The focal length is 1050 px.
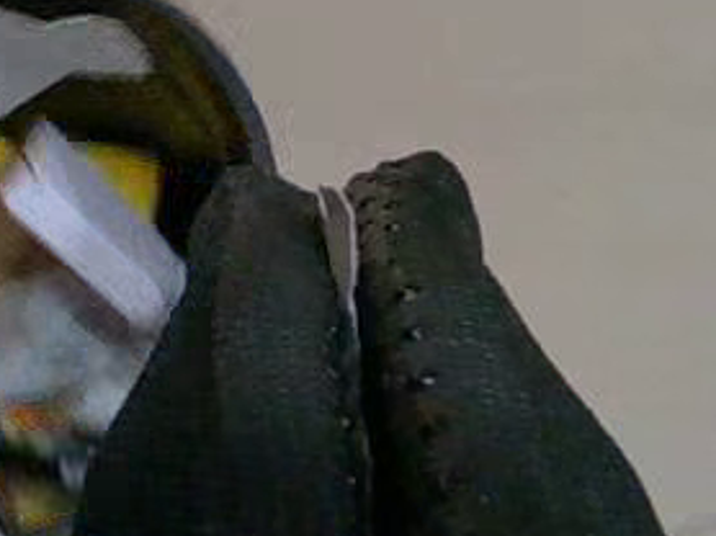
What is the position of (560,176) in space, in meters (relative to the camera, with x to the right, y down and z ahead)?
(0.128, -0.060, 0.680)

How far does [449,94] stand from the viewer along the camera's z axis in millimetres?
696

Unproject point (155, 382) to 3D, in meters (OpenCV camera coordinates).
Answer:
(-0.013, 0.007, 0.064)

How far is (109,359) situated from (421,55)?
1.024 ft

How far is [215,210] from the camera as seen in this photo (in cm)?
8.3

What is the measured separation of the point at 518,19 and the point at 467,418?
0.687m

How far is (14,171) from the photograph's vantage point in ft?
1.485

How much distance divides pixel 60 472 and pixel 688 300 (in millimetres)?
386

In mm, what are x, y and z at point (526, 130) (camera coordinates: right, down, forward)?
(109, -91, 689)

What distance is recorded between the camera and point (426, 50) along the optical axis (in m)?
0.706

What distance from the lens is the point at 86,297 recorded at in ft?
1.713

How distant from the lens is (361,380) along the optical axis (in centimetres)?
7.0

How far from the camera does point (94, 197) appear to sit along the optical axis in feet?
1.541

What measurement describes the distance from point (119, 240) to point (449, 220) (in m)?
0.403

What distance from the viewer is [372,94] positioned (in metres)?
0.694

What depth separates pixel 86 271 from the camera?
469 mm

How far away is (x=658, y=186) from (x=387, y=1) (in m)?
0.219

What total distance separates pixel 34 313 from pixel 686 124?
43.3 centimetres
